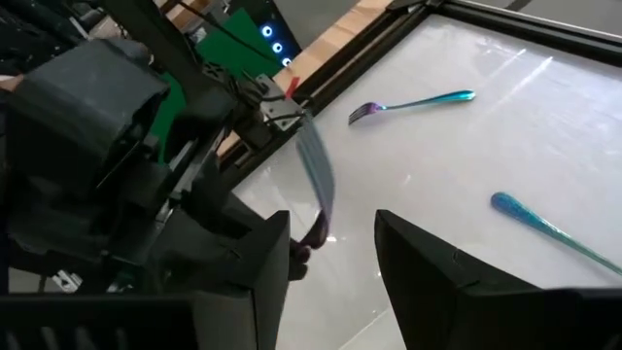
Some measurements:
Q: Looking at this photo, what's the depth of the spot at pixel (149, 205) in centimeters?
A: 14.7
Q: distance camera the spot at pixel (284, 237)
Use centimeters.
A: 8.5
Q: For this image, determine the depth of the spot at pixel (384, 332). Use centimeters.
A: 32.4
